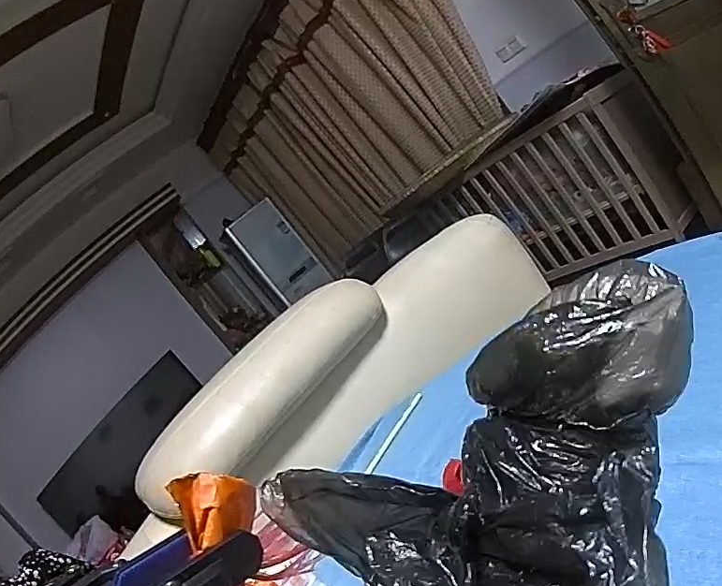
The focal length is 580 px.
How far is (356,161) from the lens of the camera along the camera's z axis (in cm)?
412.5

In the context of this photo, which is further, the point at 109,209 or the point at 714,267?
the point at 109,209

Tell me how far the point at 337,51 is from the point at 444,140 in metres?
0.97

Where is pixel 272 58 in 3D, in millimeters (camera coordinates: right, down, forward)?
(-749, -1765, 4069)

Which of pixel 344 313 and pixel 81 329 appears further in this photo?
pixel 81 329

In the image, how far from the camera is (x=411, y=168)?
12.546 ft

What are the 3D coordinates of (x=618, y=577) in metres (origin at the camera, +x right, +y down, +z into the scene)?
(0.038, 0.043, 0.073)

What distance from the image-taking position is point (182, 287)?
4793 millimetres

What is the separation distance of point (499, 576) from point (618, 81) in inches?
93.30

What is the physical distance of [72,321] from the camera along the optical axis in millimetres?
4452

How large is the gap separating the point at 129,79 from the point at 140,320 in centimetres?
193.7

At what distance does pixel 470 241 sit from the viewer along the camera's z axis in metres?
1.22

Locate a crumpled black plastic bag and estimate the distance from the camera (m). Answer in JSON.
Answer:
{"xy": [563, 531], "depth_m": 0.082}

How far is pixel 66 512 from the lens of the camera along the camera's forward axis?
380.2cm

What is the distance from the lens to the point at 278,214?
16.071 feet

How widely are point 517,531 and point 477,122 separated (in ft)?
11.18

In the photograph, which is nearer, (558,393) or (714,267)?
(558,393)

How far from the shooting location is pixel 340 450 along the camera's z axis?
3.258ft
